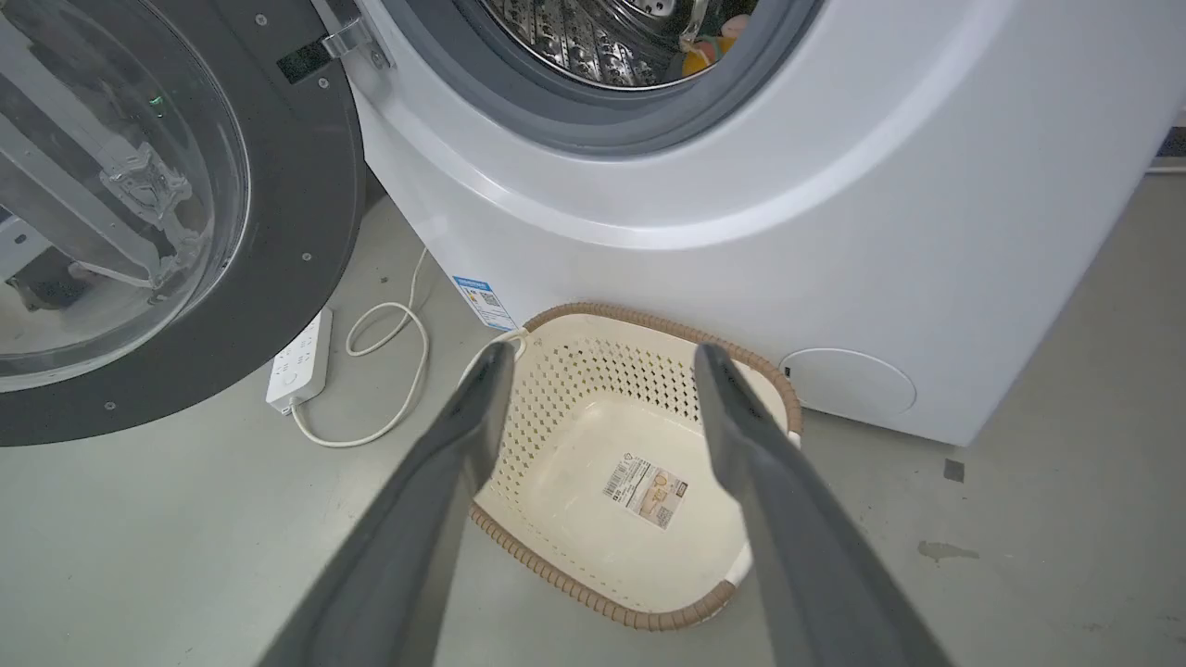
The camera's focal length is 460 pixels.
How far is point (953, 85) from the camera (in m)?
0.21
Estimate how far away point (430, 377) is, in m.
0.72
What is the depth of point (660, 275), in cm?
41.7
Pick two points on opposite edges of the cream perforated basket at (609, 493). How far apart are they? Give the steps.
Actual span ≈ 25.3 cm
Edges: (569, 595), (676, 323)
Span in the image = √((676 − 569)² + (595 − 323)²) = 292 px
